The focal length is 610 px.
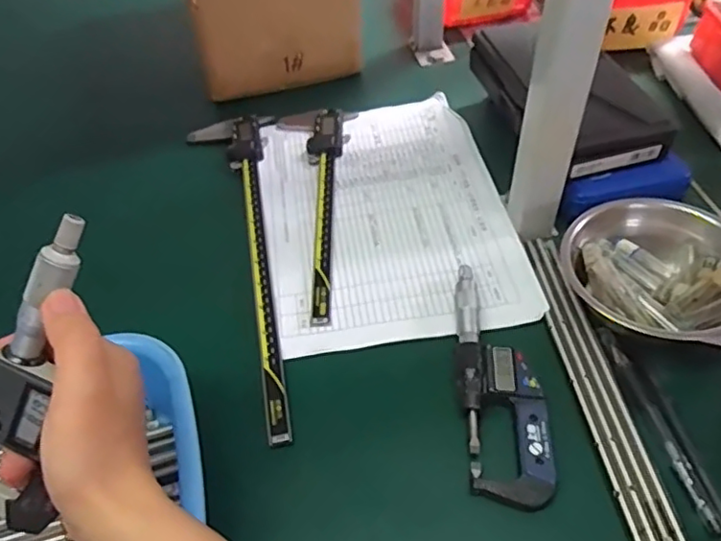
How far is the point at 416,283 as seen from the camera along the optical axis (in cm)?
49.9

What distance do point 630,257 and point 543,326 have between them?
83mm

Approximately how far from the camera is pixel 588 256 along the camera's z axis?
0.465 meters

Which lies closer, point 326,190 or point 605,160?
point 605,160

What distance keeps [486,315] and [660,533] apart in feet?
0.592

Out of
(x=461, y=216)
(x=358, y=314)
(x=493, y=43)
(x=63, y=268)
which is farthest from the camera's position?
(x=493, y=43)

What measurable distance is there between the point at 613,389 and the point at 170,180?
0.451 metres

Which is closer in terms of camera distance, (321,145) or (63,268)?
(63,268)

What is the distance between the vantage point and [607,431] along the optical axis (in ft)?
1.312

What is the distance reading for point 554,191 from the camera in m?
0.483

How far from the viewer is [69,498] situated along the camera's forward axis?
0.801ft

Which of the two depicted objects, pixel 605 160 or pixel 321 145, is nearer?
pixel 605 160

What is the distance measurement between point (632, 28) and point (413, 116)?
25.7 centimetres

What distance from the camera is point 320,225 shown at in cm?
54.7

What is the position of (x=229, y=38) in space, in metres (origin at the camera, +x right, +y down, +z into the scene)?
(-0.138, -0.242, 0.653)

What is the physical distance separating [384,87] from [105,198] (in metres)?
0.325

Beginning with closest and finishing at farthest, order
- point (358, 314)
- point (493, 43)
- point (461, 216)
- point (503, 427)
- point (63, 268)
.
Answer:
point (63, 268) < point (503, 427) < point (358, 314) < point (461, 216) < point (493, 43)

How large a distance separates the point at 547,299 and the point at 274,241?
232 millimetres

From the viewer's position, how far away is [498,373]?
0.422 metres

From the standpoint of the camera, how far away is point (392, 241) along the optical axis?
20.96 inches

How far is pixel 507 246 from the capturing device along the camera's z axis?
1.689ft

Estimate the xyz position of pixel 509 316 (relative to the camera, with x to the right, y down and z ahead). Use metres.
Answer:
(0.112, 0.035, 0.469)

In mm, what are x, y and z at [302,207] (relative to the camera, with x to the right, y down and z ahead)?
(-54, -57, 567)
